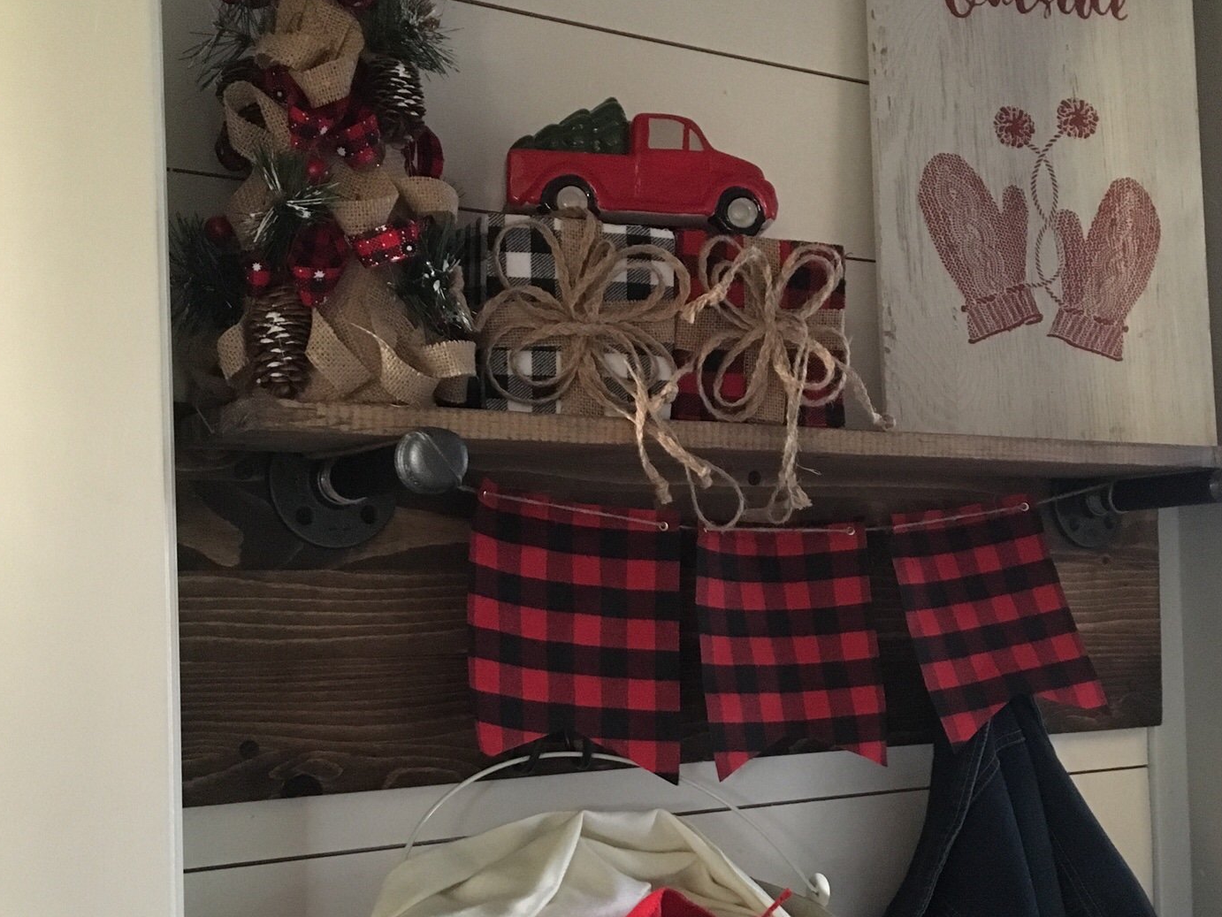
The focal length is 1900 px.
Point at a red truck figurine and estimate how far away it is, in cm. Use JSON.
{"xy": [636, 172], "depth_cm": 114.6}
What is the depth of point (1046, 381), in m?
1.374
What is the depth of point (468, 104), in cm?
119.4
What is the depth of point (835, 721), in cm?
124.4
